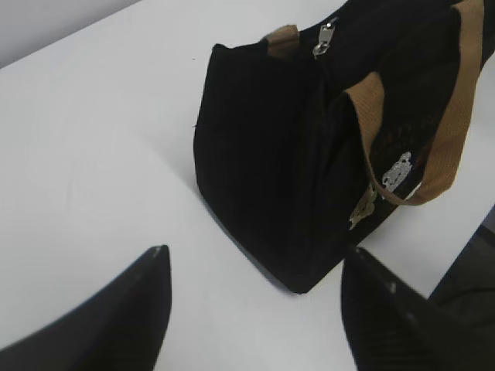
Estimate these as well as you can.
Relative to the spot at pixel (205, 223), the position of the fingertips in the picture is lower.
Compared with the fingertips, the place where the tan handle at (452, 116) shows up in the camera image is higher.
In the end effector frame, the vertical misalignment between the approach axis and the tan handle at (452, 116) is 2.1 cm up.
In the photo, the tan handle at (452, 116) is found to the right of the gripper.
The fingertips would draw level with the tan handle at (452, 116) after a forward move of 14.5 cm.
